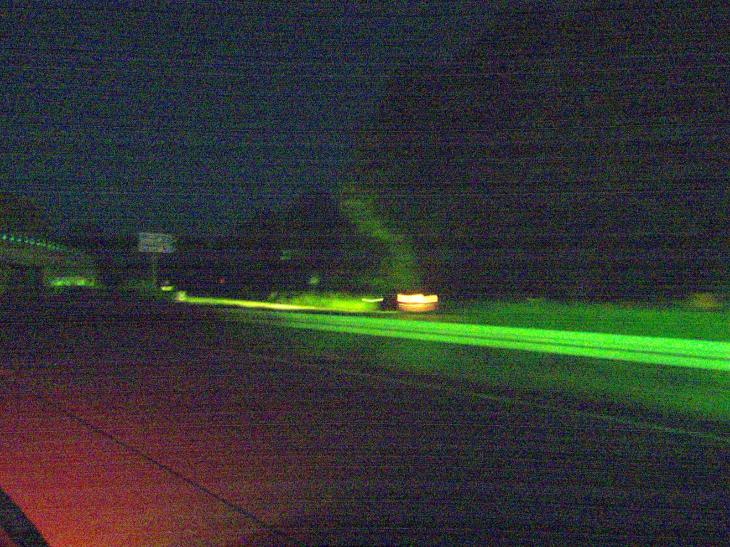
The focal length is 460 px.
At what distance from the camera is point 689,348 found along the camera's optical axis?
527cm

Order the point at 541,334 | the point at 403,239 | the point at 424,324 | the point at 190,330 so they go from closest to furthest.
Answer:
1. the point at 541,334
2. the point at 424,324
3. the point at 190,330
4. the point at 403,239

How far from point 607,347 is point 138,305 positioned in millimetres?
13576

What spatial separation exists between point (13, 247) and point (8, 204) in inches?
1103

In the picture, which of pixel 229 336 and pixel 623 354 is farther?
pixel 229 336

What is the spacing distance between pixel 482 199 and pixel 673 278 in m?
10.9

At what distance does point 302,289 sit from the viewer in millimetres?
50876

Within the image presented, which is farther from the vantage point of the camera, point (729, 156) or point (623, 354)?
point (729, 156)

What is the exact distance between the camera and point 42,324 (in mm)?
15352

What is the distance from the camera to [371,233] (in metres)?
40.0

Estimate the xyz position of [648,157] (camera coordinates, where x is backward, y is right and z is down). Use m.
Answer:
(-20.03, 12.35, -4.92)

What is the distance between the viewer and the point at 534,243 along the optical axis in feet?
96.8

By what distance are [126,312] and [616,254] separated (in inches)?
1022

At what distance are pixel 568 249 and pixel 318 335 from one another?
62.9ft

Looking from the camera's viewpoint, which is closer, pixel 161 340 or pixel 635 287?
pixel 161 340

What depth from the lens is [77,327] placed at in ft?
47.1

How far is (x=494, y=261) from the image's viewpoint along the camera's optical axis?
91.2 feet

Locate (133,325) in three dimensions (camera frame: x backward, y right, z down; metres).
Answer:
(-13.96, -7.15, 1.57)

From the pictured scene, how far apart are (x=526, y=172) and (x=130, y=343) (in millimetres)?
18026

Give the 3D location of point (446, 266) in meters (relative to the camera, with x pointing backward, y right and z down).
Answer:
(-32.23, 5.77, -0.45)

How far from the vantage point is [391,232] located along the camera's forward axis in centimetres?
3314

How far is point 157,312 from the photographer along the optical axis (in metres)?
13.6

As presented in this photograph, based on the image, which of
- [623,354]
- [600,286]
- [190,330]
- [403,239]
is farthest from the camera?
[403,239]
